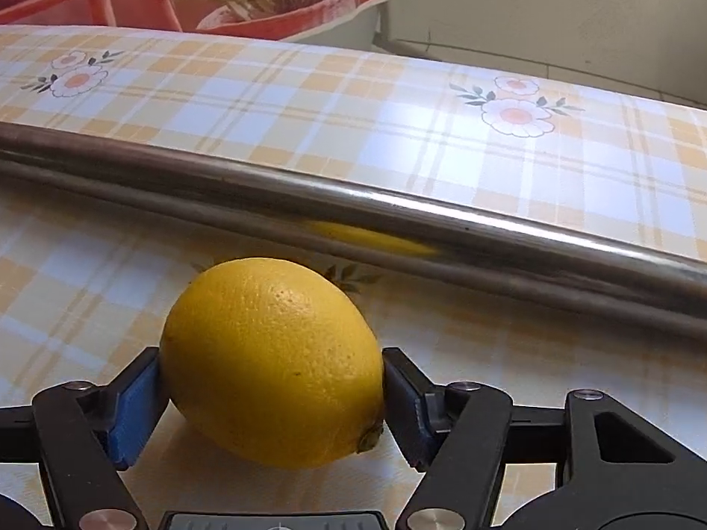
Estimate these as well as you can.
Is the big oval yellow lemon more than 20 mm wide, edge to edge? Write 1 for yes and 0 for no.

1

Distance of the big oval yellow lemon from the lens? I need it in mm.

110 mm.

